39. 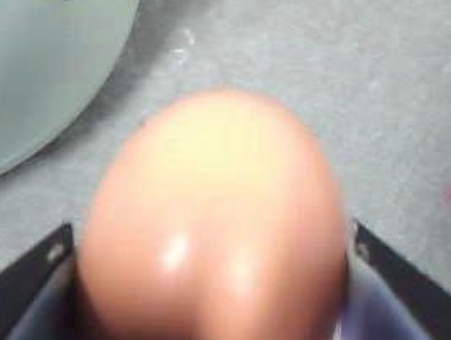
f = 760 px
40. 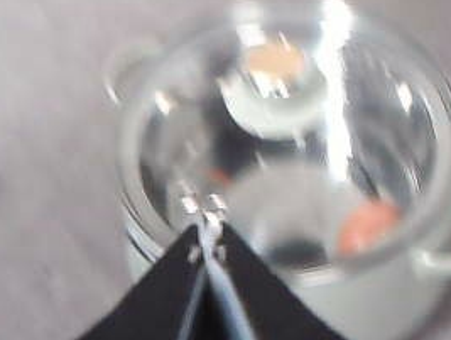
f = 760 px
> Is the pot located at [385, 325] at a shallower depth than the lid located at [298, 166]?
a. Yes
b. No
a
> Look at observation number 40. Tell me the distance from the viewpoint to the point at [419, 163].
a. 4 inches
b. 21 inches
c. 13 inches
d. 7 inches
b
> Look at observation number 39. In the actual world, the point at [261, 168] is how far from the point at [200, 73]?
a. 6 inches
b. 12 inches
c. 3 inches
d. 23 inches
b
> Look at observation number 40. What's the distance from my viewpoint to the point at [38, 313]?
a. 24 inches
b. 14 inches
a
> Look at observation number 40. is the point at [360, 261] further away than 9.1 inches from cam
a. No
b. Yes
b
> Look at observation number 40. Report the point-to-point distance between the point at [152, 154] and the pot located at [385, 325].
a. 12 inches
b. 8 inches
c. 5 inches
b
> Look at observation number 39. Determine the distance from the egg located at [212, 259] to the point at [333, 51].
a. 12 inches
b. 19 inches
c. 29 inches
a
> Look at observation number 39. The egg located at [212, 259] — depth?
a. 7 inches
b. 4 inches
b
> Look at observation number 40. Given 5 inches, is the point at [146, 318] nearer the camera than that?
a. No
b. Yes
b
